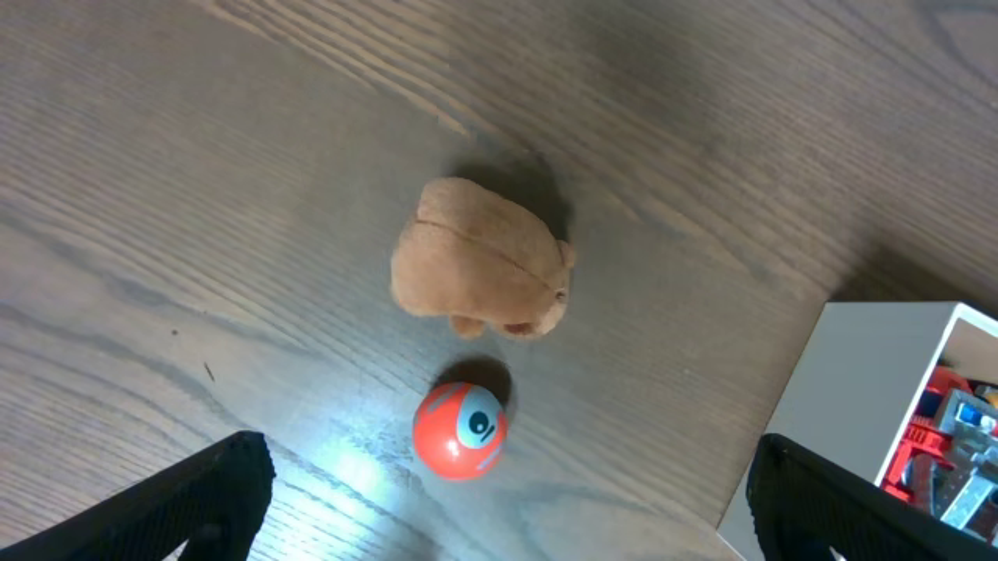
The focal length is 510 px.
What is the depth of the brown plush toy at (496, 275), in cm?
28.9
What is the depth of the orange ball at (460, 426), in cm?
29.4
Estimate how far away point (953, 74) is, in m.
0.38
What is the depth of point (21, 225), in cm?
33.5
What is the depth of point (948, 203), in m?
0.37
